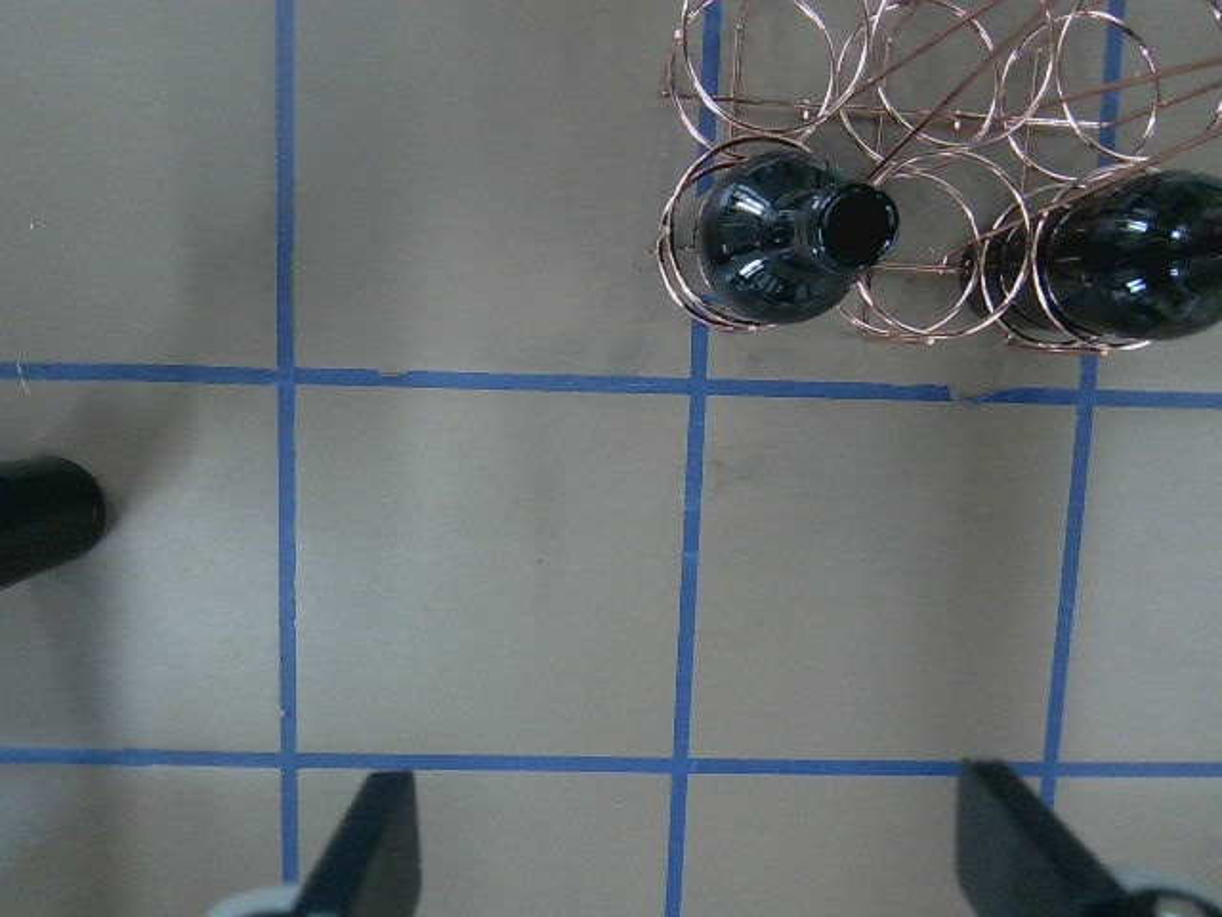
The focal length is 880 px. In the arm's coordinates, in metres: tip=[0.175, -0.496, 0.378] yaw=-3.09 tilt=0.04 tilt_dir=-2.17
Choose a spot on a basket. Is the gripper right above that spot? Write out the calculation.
Basket: pixel (915, 209)
Spot straight below the gripper: (623, 515)
Error right in the picture ≈ 0.173 m
Error up in the picture ≈ 0.178 m
Picture right, in the arm's axes = (cos(yaw), sin(yaw)) = (cos(-3.09), sin(-3.09)) = (-0.999, -0.052)
Picture up, in the arm's axes = (-sin(yaw), cos(yaw)) = (0.052, -0.999)
Move = error right × picture right + error up × picture up = 0.173 × (-0.999, -0.052) + 0.178 × (0.052, -0.999) = (-0.164, -0.187) m
Goal = tip + move = (0.175, -0.496) + (-0.164, -0.187) = (0.011, -0.683) m
Distance to move = √((-0.164)² + (-0.187)²) = 0.249 m
Lined up (within 0.02 m)? 0.249 ≥ 0.02, so no
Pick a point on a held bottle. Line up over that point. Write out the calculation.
Held bottle: pixel (41, 518)
Spot straight below the gripper: (623, 515)
Error right in the picture ≈ -0.313 m
Error up in the picture ≈ 0.013 m
Picture right, in the arm's axes = (cos(yaw), sin(yaw)) = (cos(-3.09), sin(-3.09)) = (-0.999, -0.052)
Picture up, in the arm's axes = (-sin(yaw), cos(yaw)) = (0.052, -0.999)
Move = error right × picture right + error up × picture up = -0.313 × (-0.999, -0.052) + 0.013 × (0.052, -0.999) = (0.313, 0.003) m
Goal = tip + move = (0.175, -0.496) + (0.313, 0.003) = (0.488, -0.493) m
Distance to move = √(0.313² + 0.003²) = 0.313 m
Lined up already (within 0.02 m)? 0.313 ≥ 0.02, so no
